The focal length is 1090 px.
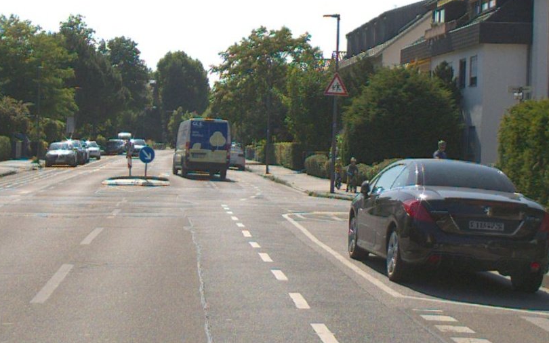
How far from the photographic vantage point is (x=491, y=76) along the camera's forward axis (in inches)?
1792

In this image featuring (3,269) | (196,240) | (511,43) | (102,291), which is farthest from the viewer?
(511,43)

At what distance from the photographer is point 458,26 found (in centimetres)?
4973

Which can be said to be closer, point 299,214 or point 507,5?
point 299,214

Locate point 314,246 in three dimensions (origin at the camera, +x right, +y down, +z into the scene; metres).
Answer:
(0.61, 1.08, 16.78)

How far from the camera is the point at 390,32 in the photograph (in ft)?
227

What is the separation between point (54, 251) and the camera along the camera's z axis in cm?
1464

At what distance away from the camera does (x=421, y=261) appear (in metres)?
12.9

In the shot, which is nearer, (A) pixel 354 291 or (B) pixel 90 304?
(B) pixel 90 304

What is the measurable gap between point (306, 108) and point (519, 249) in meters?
53.4

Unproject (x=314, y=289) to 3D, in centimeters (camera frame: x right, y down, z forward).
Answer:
(41, 118, 1155)

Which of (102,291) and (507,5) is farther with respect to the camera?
(507,5)

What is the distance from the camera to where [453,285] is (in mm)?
12702

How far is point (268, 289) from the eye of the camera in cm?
1150

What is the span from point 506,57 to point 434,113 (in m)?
3.83

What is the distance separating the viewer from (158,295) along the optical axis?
35.2 feet

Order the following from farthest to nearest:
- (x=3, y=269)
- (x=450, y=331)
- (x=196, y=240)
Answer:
(x=196, y=240) > (x=3, y=269) > (x=450, y=331)

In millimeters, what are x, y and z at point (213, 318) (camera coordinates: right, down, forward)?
(-529, 1213, 9493)

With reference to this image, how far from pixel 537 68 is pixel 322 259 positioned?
105ft

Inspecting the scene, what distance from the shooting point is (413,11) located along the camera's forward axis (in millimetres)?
69243

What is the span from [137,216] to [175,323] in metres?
13.1

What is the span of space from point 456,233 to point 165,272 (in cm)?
330

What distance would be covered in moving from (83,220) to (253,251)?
6.48 metres
